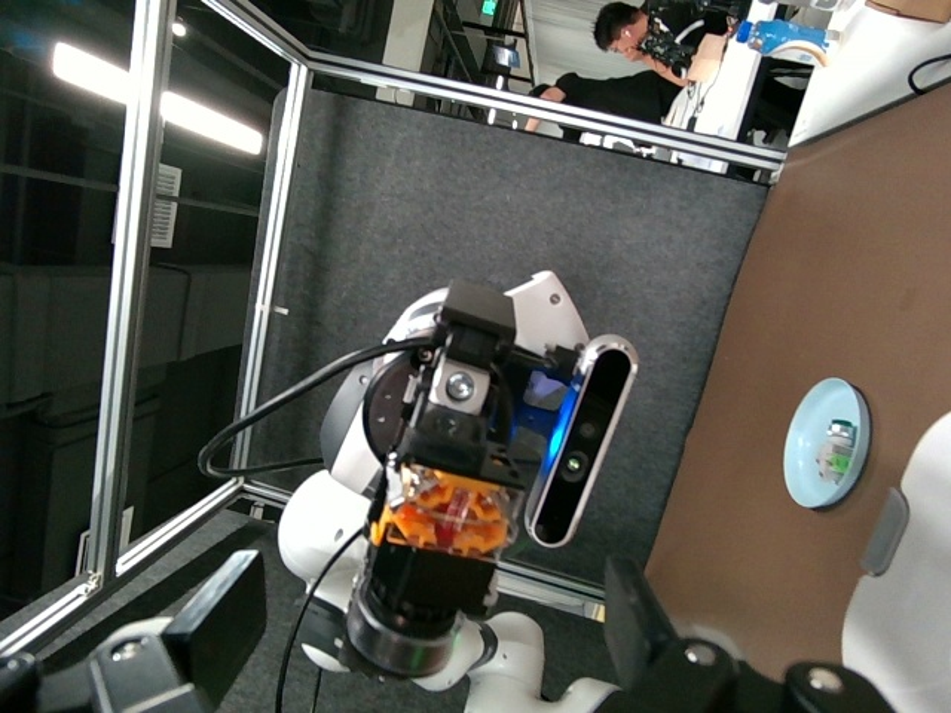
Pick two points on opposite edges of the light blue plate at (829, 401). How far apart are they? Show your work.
Actual size ≈ 17.9 cm
Edge pixels: (811, 506), (842, 381)
Size in pixels = sqrt((842 - 811)^2 + (506 - 381)^2) = 129 px
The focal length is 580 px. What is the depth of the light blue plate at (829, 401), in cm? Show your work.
Distance from the camera = focal length * actual size / size in pixels = 580 * 17.9 / 129 = 80.5 cm
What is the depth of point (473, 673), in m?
0.885
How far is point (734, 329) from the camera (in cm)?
134.4
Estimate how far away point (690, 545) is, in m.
1.265
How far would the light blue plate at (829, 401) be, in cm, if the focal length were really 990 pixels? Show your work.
Distance from the camera = focal length * actual size / size in pixels = 990 * 17.9 / 129 = 137.4 cm
